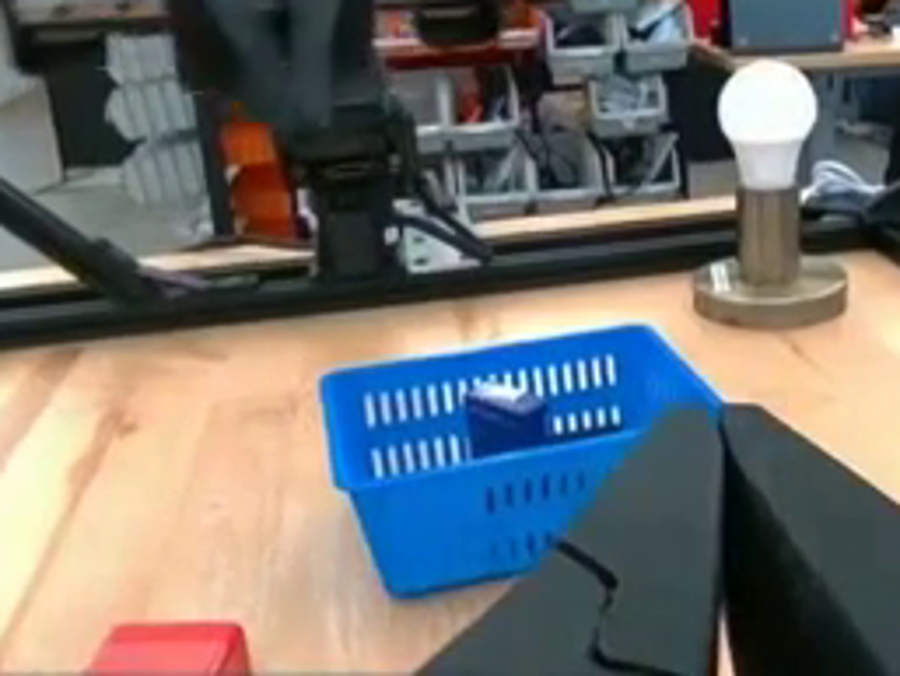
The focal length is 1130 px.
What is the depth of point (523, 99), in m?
2.474
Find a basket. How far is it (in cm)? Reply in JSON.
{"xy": [460, 513], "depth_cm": 42.7}
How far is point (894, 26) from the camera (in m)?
2.599
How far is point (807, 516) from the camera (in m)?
0.077
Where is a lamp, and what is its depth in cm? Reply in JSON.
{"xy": [772, 288], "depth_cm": 70.3}
